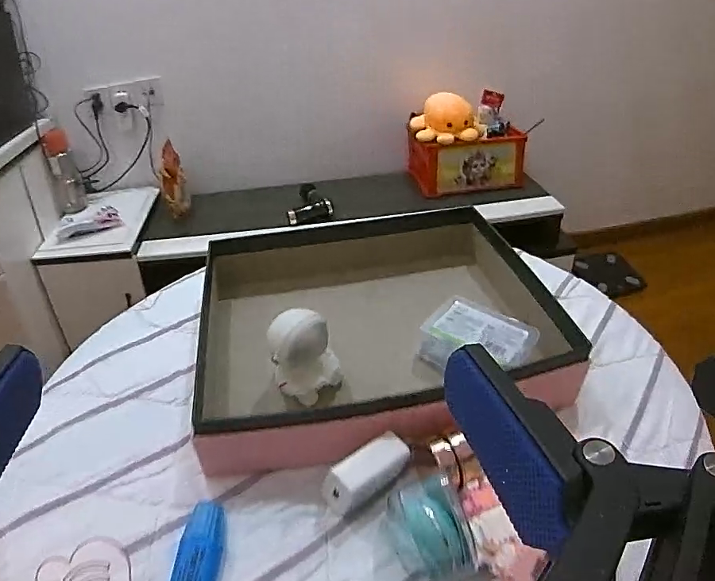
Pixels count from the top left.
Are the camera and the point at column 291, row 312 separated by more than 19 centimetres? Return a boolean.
true
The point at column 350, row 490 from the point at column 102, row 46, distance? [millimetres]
1388 millimetres or so.
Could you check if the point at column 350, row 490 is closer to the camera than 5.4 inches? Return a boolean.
false
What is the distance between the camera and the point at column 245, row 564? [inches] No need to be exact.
10 inches or so.
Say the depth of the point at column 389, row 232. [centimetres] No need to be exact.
Somewhere near 50 centimetres.
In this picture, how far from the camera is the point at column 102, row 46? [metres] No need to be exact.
Somewhere near 1.14 metres.
